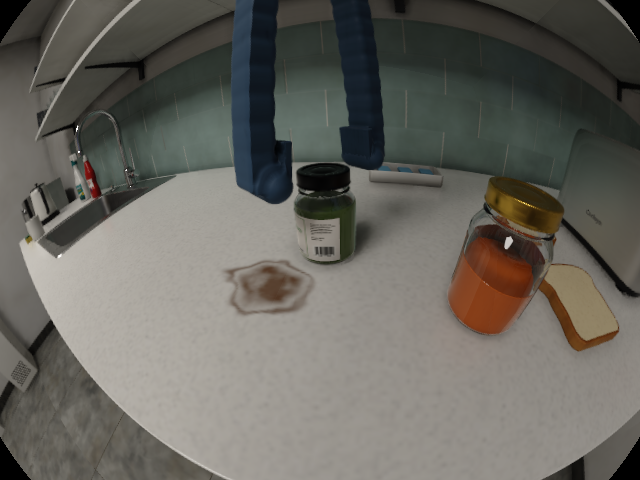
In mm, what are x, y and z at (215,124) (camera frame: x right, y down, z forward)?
(-317, -350, 575)

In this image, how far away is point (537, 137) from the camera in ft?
1.234

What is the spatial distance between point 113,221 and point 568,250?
91.2 cm

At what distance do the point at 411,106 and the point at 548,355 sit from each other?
0.549 meters

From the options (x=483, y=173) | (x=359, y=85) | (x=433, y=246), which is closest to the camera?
(x=359, y=85)

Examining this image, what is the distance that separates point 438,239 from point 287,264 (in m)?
0.179

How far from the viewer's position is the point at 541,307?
0.138 meters

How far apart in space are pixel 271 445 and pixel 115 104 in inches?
47.63

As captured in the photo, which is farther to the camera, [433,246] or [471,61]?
[471,61]

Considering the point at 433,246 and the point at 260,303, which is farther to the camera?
the point at 433,246

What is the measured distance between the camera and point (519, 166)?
44.1 cm

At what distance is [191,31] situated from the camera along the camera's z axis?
403mm

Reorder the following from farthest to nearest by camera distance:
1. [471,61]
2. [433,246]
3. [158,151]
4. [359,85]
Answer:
[158,151], [471,61], [433,246], [359,85]

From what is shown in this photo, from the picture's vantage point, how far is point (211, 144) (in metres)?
0.615

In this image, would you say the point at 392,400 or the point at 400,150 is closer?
the point at 392,400

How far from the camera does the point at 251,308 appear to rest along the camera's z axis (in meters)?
0.181

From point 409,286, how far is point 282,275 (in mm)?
119

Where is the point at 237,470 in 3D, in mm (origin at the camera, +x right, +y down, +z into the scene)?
(-46, 128, 72)

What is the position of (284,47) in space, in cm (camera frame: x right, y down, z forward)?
(-9.0, -48.8, 42.4)

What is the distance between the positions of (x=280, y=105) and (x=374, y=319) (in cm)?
56.4

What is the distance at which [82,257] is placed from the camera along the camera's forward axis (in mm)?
264

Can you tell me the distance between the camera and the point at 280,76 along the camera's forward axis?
1.548 feet

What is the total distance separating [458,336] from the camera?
139 millimetres
